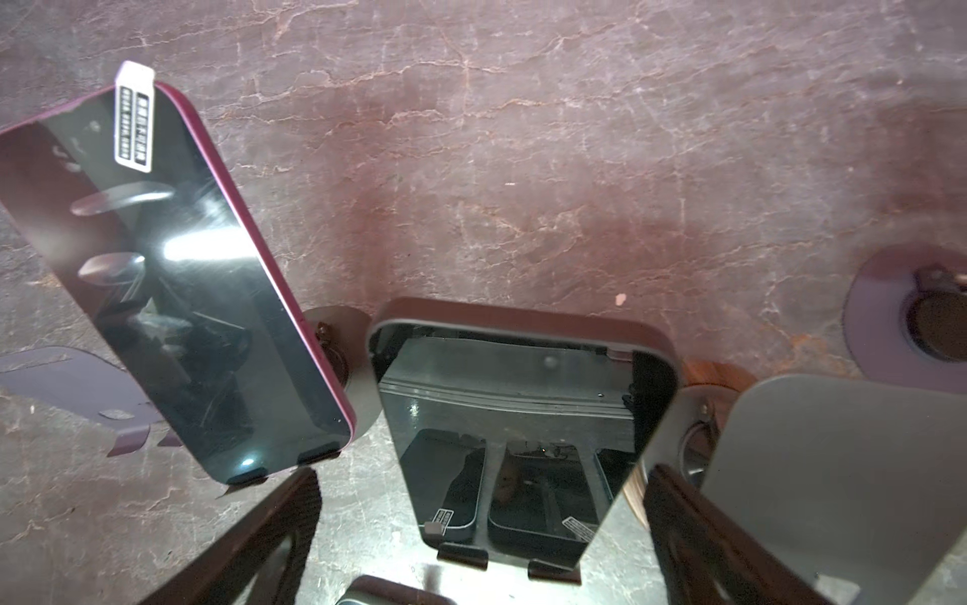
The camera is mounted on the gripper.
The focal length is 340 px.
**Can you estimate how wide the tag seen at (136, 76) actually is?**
0.5 inches

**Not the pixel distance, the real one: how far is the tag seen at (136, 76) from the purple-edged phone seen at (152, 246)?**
2.0 inches

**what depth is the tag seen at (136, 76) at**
4.1 inches

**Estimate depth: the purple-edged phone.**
4.8 inches

